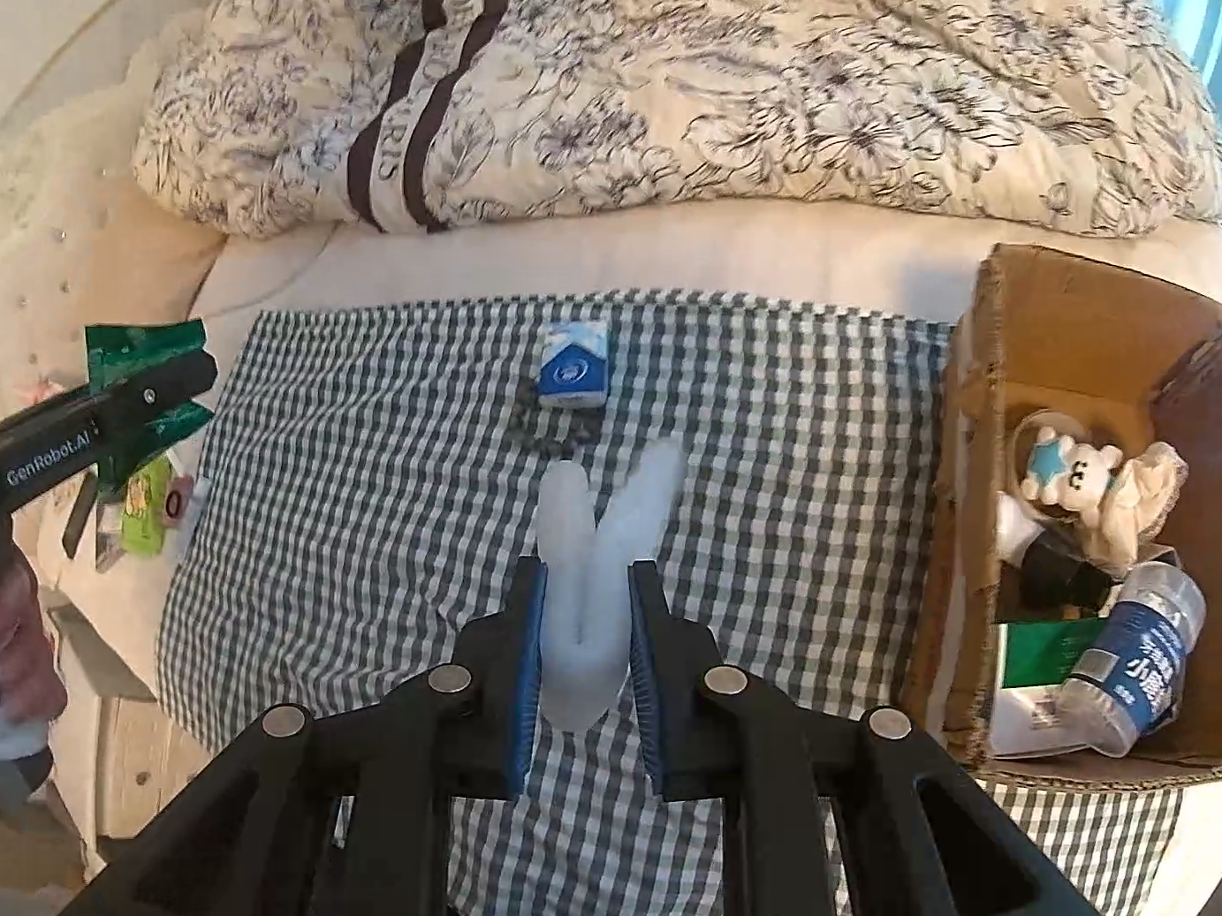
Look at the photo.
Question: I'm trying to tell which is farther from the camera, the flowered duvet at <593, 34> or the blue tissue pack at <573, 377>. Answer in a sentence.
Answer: Comparing the blue tissue pack at <573, 377> and the flowered duvet at <593, 34>, the more distant object is the flowered duvet.

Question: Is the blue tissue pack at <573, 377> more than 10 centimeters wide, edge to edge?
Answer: No.

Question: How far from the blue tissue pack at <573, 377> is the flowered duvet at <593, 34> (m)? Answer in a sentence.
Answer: The actual distance between the flowered duvet at <593, 34> and the blue tissue pack at <573, 377> is close to 0.457 meters.

